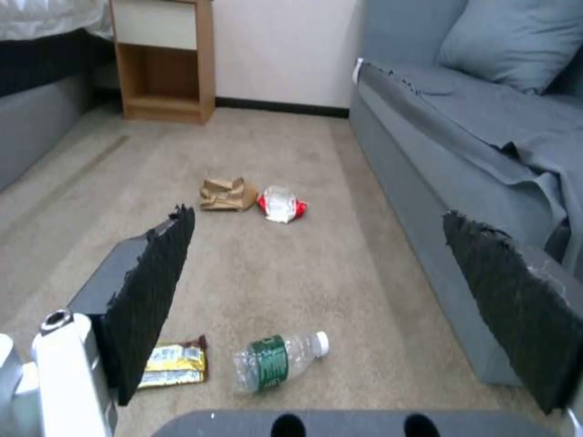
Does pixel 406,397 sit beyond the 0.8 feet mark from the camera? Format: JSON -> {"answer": true}
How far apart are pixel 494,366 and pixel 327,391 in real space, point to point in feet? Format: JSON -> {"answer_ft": 1.0}
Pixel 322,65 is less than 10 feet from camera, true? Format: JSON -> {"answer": true}
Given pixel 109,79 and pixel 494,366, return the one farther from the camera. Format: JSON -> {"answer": "pixel 109,79"}
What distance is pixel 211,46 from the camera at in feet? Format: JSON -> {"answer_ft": 5.3}
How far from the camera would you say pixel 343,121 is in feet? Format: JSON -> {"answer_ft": 5.8}
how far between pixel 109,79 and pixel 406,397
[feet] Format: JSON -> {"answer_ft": 6.3}
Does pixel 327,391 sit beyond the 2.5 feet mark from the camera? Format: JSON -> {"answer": false}
